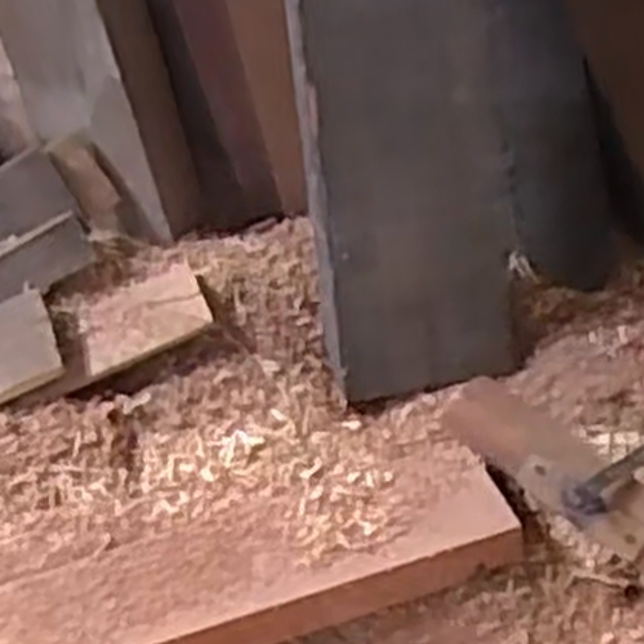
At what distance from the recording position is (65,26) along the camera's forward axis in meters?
1.009

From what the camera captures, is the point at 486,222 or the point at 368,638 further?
the point at 486,222

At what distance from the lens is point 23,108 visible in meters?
1.089

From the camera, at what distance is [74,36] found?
39.76 inches

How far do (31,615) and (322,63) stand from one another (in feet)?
1.519

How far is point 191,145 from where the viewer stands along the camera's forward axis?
3.613ft

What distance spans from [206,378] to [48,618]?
278 mm

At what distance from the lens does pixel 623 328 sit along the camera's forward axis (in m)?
1.054

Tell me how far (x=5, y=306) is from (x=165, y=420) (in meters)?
0.176

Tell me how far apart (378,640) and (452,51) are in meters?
0.459

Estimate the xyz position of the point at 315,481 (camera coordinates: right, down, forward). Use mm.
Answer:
(-5, 121, 897)

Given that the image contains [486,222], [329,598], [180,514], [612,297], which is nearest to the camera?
[329,598]

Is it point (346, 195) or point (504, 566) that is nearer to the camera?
point (504, 566)

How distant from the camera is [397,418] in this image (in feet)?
3.354

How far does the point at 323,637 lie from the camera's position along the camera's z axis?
33.19 inches

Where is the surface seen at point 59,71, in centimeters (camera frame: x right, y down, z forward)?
(-23.2, -22.0, 104.1)

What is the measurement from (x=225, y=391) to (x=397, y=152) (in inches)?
9.78

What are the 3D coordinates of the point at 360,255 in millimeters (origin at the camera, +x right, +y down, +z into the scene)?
(30, -53, 976)

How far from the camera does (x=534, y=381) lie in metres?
1.007

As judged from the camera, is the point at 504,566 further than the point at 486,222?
No

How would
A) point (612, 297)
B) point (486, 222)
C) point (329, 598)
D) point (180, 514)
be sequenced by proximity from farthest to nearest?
point (612, 297), point (486, 222), point (180, 514), point (329, 598)

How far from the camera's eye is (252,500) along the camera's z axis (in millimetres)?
892

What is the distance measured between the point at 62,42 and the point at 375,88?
0.285 meters
